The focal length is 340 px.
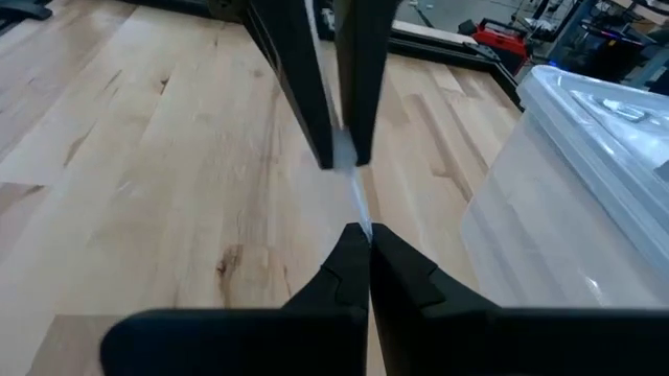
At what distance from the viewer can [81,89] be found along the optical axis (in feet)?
1.16

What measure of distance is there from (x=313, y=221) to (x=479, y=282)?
15.5cm

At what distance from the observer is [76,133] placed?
0.31 metres

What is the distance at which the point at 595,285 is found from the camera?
0.19 metres

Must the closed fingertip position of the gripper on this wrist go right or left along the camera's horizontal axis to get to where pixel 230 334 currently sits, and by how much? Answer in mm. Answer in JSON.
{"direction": "left", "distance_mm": 21}

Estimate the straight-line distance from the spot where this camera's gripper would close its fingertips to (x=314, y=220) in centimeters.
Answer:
19.6

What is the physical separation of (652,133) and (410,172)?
20.3 centimetres

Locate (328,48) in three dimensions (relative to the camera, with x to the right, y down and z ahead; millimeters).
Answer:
(-8, -226, 554)

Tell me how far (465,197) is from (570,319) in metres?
0.36

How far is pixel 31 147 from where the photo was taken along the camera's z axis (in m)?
0.29

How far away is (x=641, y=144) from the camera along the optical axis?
206 mm

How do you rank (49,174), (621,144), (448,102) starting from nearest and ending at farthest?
(621,144), (49,174), (448,102)

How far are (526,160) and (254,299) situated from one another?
0.22 metres

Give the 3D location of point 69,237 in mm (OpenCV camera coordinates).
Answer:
(-188, 36, 240)

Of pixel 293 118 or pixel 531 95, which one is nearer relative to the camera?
pixel 531 95

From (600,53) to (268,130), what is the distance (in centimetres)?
317.0

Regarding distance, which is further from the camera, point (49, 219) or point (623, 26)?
point (623, 26)

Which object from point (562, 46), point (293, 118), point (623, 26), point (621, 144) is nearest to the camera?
point (621, 144)

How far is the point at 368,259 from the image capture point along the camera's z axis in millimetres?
80

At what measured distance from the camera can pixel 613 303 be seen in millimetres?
177

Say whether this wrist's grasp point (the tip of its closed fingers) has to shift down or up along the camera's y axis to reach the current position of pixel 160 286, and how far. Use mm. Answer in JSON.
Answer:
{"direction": "down", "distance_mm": 50}

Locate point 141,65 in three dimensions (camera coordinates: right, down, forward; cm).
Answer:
(-23.2, -14.7, 40.8)

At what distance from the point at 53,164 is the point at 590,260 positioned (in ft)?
1.29

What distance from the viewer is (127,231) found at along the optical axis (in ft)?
0.83

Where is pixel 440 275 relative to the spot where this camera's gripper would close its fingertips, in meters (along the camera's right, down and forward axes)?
(0.012, 0.000, -0.038)

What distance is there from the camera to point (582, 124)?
19.5 centimetres

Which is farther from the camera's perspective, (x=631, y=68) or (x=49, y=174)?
(x=631, y=68)
